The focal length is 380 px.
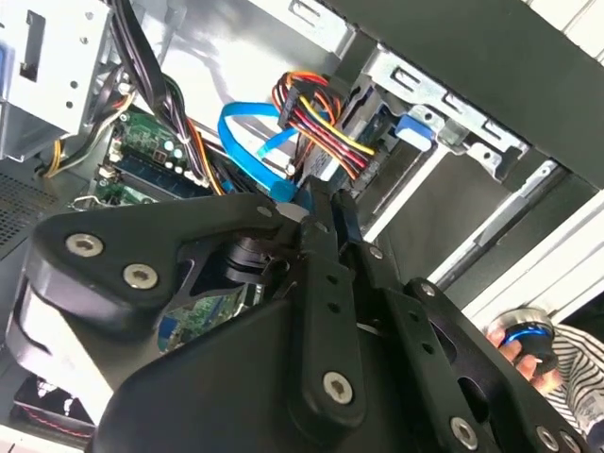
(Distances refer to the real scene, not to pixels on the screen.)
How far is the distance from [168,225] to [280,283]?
1.53 inches

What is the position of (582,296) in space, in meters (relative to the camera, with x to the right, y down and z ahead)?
(0.327, 0.085, 0.428)

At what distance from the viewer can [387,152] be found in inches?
7.12

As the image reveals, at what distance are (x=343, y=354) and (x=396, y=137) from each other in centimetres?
13.1

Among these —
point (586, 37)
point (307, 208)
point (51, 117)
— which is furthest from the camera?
point (586, 37)

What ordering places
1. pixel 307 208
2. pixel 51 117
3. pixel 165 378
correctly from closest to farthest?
pixel 165 378 → pixel 307 208 → pixel 51 117

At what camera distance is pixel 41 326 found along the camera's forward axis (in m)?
0.072

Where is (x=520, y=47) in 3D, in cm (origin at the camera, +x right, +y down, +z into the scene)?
(8.2, -6.5, 13.7)

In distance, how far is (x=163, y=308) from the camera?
72mm

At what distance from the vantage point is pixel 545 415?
0.087m

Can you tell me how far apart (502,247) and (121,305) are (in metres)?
0.178

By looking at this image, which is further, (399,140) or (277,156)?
(277,156)

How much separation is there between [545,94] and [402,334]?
0.120 meters

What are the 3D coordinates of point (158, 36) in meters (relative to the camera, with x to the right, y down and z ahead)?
(-0.094, -0.124, 0.244)

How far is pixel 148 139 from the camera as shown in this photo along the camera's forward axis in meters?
0.328

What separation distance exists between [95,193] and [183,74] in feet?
0.472

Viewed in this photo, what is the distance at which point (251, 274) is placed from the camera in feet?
0.370

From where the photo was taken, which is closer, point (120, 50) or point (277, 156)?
point (120, 50)

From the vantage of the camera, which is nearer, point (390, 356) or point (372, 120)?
point (390, 356)

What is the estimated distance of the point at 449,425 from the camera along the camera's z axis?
0.068m

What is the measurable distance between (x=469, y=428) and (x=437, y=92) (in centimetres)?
12.6

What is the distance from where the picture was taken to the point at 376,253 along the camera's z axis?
13.1cm

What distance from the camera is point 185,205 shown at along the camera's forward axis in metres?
0.099
